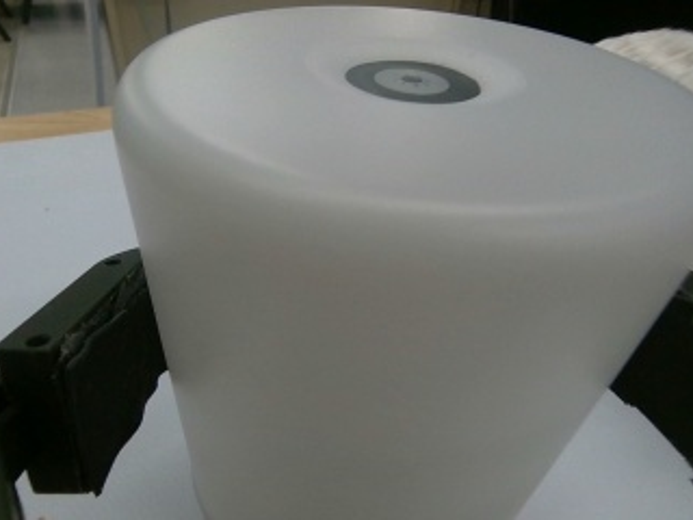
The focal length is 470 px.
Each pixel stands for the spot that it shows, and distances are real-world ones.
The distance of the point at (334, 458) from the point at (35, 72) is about 272.8cm.
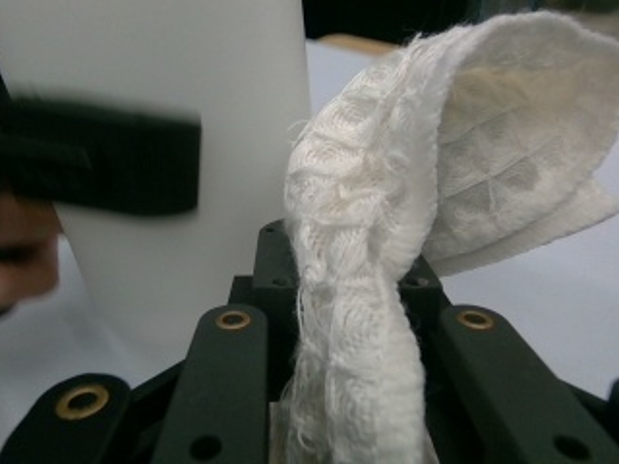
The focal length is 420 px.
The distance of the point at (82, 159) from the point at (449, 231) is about 10.1cm.
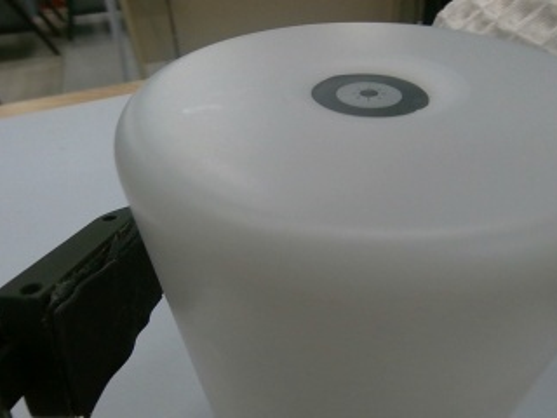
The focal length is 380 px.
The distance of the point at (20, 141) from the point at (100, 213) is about 13.9cm.
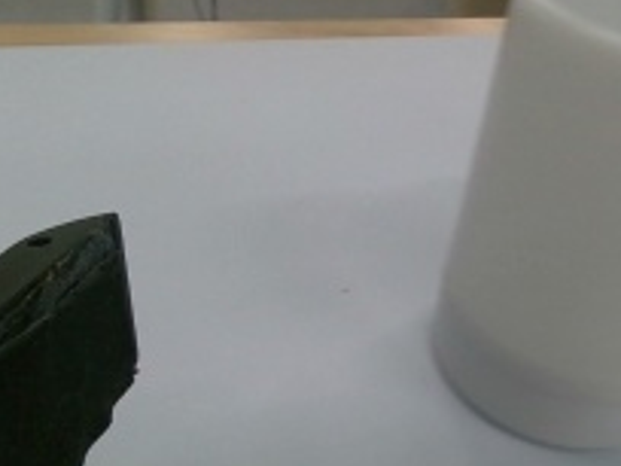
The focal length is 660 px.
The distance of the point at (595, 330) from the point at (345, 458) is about 7.9cm.
